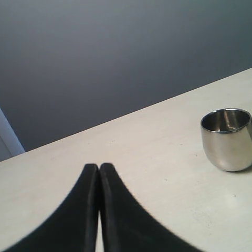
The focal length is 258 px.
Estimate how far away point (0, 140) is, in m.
1.01
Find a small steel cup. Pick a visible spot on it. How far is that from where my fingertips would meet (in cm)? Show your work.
Where the fingertips would meet: at (99, 183), depth ≈ 12.0 cm
Small steel cup: at (229, 139), depth ≈ 37.2 cm
Forward = object depth - fingertip depth = 37.2 - 12.0 = 25.2 cm
Right of the fingertips ≈ 19.0 cm
Down from the fingertips ≈ 0.4 cm
Total distance = √(forward² + right² + down²) = √(25.2² + 19.0² + 0.4²) = 31.6 cm
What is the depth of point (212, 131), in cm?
39.0
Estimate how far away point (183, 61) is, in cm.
93.3
